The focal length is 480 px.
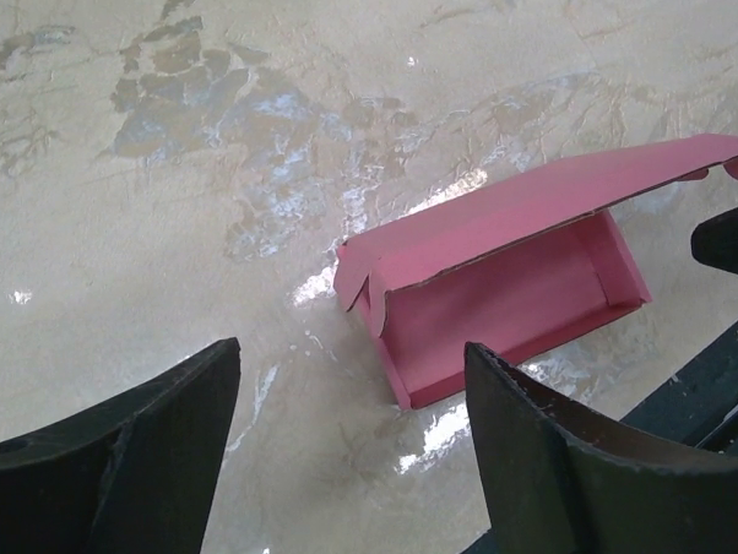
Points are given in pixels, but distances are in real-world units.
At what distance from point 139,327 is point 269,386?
71 millimetres

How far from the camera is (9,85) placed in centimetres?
25.7

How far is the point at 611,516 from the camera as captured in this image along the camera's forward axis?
0.06m

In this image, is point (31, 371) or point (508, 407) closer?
point (508, 407)

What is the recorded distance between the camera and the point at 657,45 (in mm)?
278

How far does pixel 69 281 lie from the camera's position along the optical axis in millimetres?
240

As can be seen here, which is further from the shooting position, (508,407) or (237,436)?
(237,436)

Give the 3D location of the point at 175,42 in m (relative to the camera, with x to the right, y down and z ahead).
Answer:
(-0.108, -0.131, 0.265)

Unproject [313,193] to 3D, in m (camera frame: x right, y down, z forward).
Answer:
(-0.029, -0.044, 0.253)

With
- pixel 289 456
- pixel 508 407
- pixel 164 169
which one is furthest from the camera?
pixel 164 169

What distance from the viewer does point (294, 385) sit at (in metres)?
0.24

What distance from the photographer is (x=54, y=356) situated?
0.768ft

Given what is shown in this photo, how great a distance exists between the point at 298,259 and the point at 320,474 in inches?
4.19

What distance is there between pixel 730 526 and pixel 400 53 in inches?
10.71

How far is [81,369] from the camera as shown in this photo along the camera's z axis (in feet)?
0.77

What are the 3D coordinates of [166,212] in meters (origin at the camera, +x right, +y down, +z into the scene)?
(-0.105, -0.033, 0.248)

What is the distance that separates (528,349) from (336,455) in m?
0.11

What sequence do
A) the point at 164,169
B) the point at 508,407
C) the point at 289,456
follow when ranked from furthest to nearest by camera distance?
1. the point at 164,169
2. the point at 289,456
3. the point at 508,407

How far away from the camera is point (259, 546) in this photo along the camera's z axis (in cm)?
22.3

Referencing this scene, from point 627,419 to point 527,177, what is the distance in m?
0.13

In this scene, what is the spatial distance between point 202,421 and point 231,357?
0.03 meters

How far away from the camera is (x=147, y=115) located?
257 mm

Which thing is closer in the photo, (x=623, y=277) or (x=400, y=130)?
(x=623, y=277)
